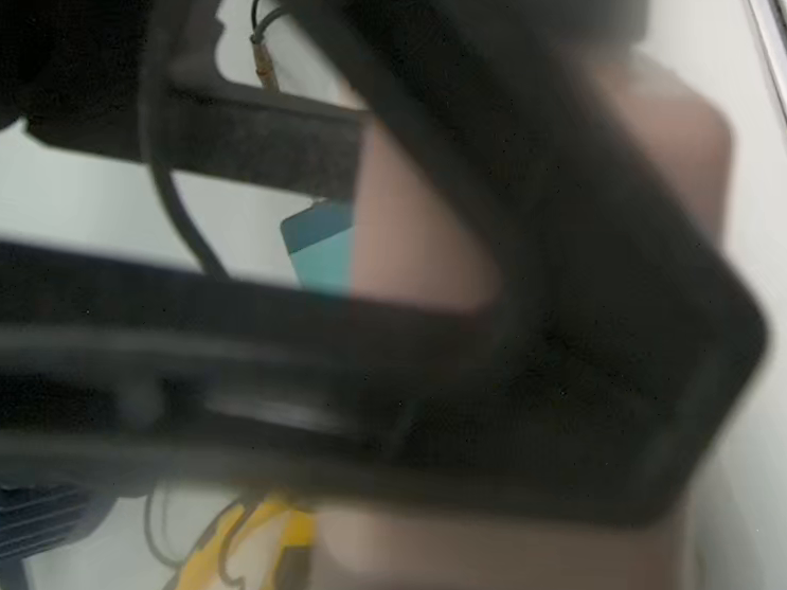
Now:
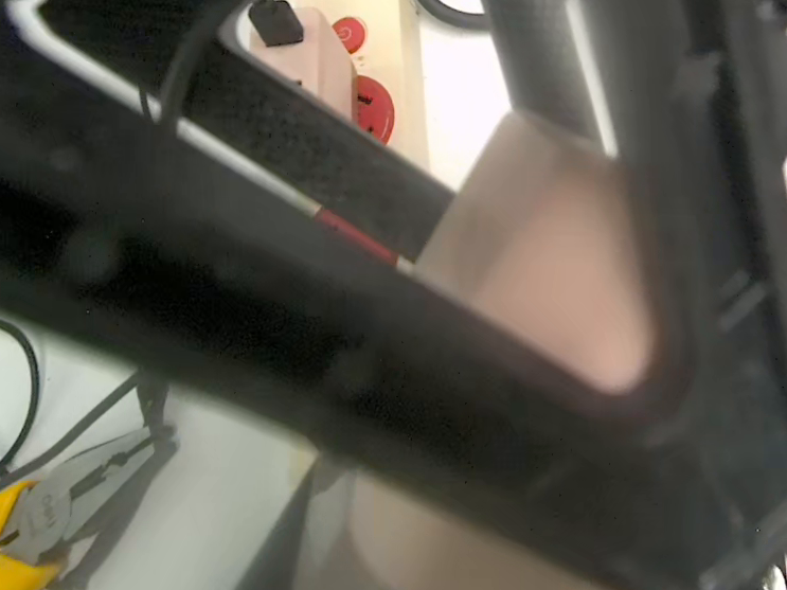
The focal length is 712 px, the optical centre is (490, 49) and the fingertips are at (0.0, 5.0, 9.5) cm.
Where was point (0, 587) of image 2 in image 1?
[300, 534]
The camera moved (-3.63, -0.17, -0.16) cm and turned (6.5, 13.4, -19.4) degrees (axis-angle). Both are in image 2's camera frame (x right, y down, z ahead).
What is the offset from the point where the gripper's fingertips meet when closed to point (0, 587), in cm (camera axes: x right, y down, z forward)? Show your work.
Match in image 1: (300, 534)
Lens distortion: small, but non-square pixels can throw off triangulation
Depth ≈ 24.2 cm
Right of the camera ≈ -16.7 cm
Down from the camera ≈ 17.2 cm
Offset = (right, down, depth) - fingertips = (-16.7, 17.2, 24.2) - (0.0, 5.0, 9.5) = (-16.7, 12.2, 14.7) cm
Would closing now pinch that exact spot? no
